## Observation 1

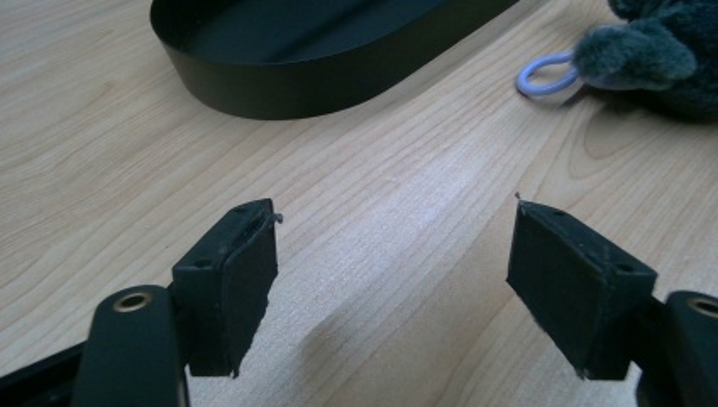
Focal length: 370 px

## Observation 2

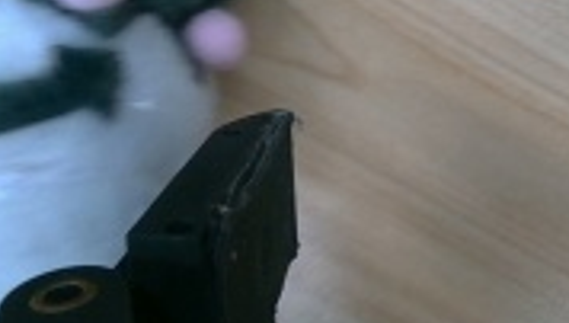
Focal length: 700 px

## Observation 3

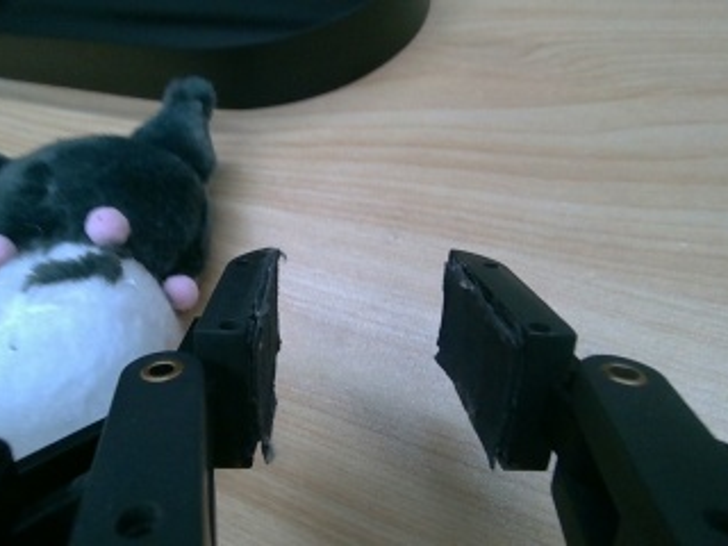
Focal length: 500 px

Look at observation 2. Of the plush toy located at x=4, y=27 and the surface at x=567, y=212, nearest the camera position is the plush toy located at x=4, y=27.
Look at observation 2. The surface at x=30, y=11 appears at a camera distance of 9.8 cm.
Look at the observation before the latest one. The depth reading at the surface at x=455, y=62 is 13.1 cm.
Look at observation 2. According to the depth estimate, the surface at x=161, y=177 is 9.4 cm from the camera.
